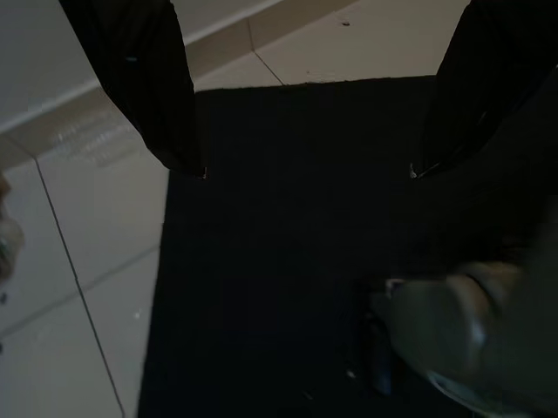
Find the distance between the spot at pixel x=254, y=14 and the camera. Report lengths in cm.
About 84.2 cm.
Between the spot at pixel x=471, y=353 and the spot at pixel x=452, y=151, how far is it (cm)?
About 20.8 cm.
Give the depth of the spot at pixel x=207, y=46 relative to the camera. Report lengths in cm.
About 85.8 cm.
